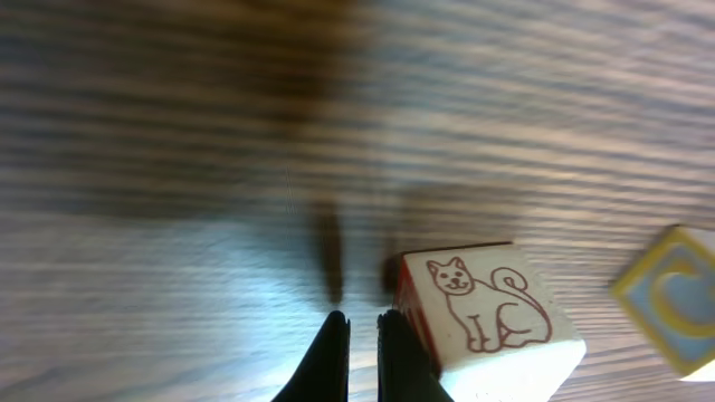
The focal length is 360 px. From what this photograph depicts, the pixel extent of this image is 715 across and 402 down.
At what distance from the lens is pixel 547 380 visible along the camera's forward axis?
0.079 meters

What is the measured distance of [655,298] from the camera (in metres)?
0.102

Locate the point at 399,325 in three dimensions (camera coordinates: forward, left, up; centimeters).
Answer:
(8.0, -0.9, -2.7)

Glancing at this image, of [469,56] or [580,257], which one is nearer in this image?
[469,56]

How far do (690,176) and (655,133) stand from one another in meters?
0.022

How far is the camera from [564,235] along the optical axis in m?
0.096

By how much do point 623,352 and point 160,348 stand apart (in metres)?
0.175

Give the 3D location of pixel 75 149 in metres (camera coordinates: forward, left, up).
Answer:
(0.061, 0.048, 0.009)

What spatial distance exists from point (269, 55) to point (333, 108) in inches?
0.54

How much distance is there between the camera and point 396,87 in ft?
0.207

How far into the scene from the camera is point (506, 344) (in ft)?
0.227

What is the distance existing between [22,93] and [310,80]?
43mm

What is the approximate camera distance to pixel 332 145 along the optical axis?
0.224 ft

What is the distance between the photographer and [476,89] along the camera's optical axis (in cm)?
6.6

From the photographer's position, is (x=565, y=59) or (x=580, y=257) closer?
(x=565, y=59)

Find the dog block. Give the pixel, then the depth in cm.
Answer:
(489, 318), 7.4 cm

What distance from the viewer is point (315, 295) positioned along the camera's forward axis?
0.311 feet
